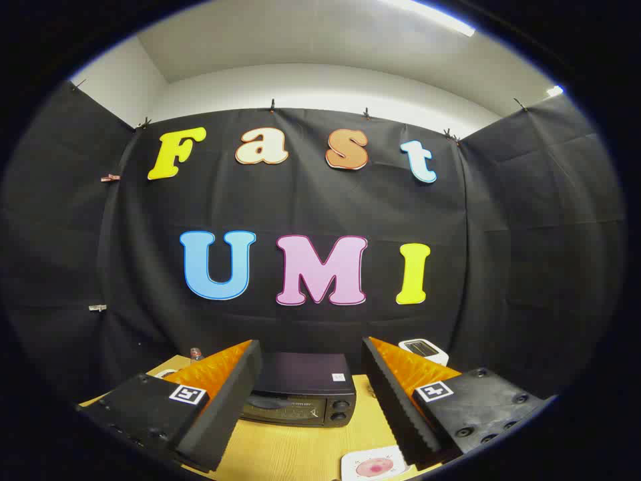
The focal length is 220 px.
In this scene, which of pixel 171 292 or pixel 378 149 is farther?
pixel 378 149

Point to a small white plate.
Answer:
(351, 461)

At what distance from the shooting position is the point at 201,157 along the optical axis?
0.799 metres

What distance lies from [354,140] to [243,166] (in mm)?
519

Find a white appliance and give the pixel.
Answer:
[422, 349]

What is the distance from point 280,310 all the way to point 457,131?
1572mm

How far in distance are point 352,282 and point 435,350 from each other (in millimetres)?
449

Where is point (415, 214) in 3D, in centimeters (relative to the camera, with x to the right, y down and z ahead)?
(41.8, -13.3, 87.5)

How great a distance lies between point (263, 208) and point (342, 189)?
12.84 inches

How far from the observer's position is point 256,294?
0.764 meters

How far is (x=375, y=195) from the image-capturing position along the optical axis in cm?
86.4

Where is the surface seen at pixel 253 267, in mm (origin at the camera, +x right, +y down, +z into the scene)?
(-251, 116, 775)

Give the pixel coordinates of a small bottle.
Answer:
(195,353)

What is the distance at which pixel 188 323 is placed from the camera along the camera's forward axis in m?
0.711

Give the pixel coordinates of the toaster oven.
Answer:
[302,394]

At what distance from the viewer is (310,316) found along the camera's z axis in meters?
0.772

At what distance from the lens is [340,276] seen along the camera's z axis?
80.1 centimetres

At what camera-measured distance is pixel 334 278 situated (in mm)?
802

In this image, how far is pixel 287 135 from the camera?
0.856m

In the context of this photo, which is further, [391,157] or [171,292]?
[391,157]
